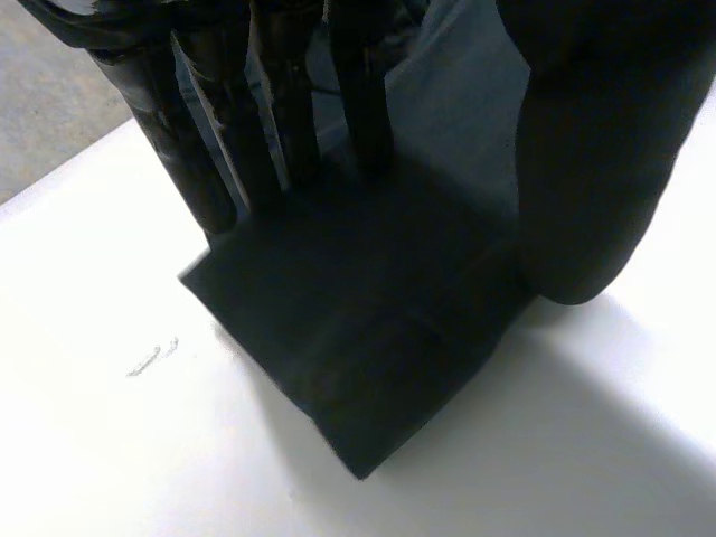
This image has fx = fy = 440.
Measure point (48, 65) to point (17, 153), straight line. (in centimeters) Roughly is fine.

12 centimeters.

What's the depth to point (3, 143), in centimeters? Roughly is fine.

57 centimeters.

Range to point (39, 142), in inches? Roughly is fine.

23 inches.

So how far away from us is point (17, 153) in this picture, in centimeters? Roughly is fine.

58 centimeters.

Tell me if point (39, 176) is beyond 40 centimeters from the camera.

Yes.

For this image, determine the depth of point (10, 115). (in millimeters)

563 millimeters.

